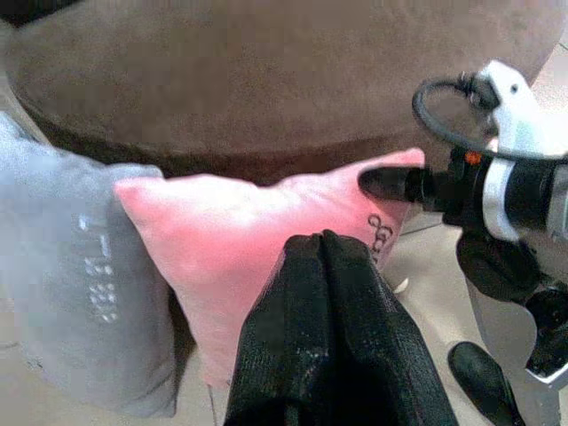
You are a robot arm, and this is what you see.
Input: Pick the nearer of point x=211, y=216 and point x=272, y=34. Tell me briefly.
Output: Point x=211, y=216 is closer to the camera.
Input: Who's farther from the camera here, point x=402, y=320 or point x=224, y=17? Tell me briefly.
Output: Point x=224, y=17 is more distant.
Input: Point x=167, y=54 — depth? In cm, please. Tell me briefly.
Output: Roughly 35.9 cm from the viewpoint.
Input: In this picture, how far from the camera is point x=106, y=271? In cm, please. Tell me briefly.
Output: Approximately 35.2 cm.
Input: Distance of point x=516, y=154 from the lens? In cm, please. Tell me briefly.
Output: The depth is 21.8 cm.
